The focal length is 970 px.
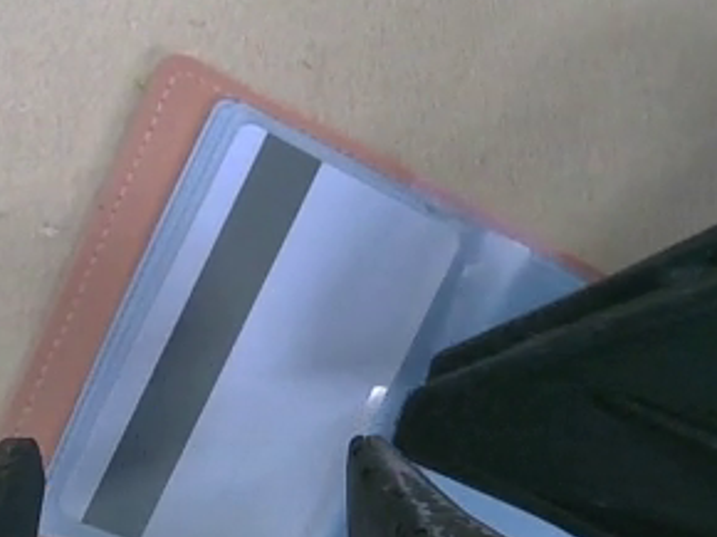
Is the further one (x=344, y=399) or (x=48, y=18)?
(x=344, y=399)

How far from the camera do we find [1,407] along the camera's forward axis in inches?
7.28

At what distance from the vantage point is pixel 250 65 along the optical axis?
0.196 meters

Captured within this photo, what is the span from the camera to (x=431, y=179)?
215 millimetres

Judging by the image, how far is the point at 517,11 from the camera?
0.218 metres

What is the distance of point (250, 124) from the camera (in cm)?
19.8

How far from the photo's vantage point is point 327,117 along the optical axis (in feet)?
0.669

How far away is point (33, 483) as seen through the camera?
132 millimetres

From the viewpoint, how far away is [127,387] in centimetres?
19.4

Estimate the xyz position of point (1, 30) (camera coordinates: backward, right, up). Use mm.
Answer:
(-177, -68, 45)

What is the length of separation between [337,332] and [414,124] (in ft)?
0.157

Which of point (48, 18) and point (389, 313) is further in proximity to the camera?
point (389, 313)

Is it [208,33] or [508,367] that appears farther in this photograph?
[208,33]

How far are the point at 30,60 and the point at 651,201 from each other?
146 millimetres

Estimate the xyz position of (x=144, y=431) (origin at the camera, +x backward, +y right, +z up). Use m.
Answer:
(-0.196, -0.045, -0.034)

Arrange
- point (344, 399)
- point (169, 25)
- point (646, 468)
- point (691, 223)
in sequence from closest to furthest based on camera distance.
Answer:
point (646, 468), point (169, 25), point (344, 399), point (691, 223)

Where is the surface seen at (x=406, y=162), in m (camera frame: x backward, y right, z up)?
(-0.212, 0.010, 0.023)

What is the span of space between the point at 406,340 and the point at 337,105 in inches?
2.11

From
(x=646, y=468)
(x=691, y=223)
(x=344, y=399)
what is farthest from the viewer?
(x=691, y=223)

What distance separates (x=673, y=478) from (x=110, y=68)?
0.126 metres

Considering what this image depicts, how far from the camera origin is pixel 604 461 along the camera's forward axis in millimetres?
164
